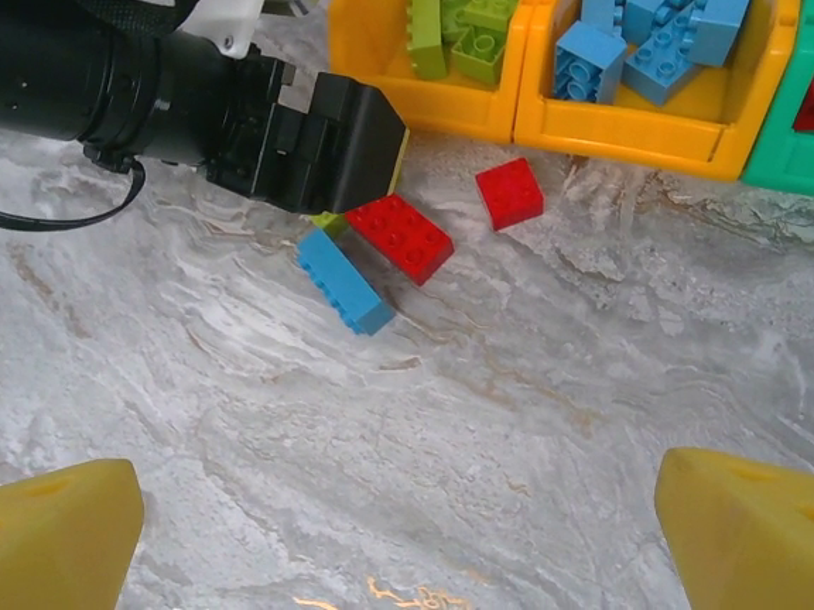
**Before I do anything, I need to know how wide the blue brick at pixel column 344, row 281 is.**
About 2.5 centimetres, judging by the image.

**What is the maximum extent of the blue brick at pixel column 344, row 281?**
Estimated 7.1 centimetres.

**How much distance separates the camera from the blue brick at pixel column 344, row 281?**
It's 31.2 centimetres away.

